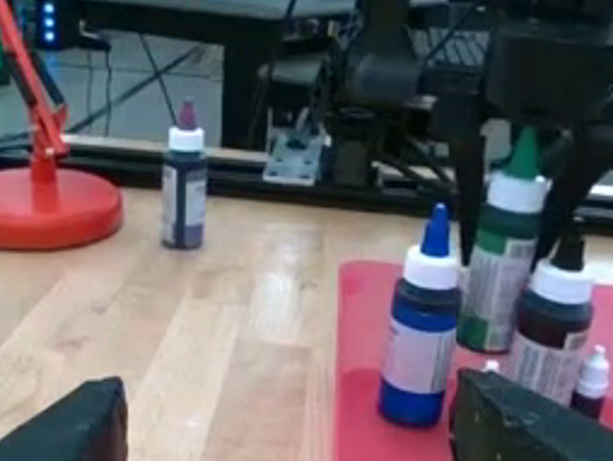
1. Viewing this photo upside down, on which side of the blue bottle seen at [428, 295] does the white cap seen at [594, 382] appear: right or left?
left
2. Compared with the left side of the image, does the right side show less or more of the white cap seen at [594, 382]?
more
